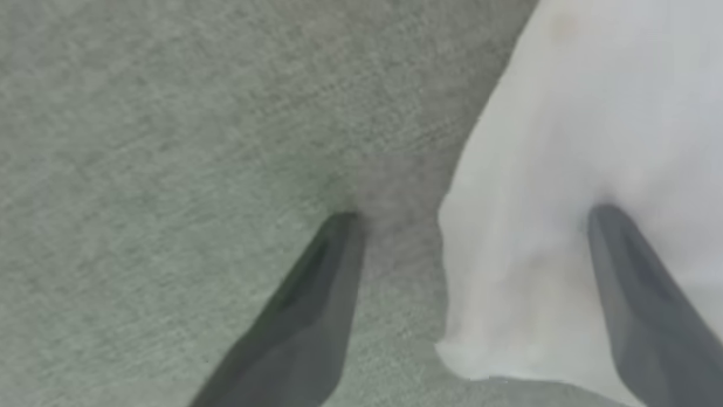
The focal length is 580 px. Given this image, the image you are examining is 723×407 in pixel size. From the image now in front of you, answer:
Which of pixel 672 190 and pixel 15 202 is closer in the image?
pixel 672 190

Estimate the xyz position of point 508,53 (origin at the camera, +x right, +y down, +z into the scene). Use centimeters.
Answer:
(2.2, -2.3, 8.4)

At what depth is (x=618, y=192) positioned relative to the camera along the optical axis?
95 millimetres

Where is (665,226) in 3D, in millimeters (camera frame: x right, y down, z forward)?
(55, 4, 96)

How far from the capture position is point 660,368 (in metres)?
0.069

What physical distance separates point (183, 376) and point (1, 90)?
0.199 ft

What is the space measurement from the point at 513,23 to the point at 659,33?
0.023 m

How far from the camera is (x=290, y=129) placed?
0.098m

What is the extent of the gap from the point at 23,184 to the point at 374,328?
0.218 ft

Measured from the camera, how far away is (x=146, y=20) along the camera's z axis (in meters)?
0.097

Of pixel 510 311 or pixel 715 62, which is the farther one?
pixel 510 311

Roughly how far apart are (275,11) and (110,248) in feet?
0.180

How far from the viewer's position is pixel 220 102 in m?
0.099

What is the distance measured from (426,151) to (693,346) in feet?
0.164

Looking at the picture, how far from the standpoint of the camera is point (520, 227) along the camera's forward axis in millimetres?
99

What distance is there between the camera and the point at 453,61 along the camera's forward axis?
87 millimetres

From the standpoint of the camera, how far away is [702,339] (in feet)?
0.224

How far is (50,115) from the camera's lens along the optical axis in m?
0.108

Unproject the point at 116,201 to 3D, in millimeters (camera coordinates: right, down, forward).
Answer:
(-42, 0, 112)

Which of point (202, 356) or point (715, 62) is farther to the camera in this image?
point (202, 356)

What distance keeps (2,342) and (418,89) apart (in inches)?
3.96
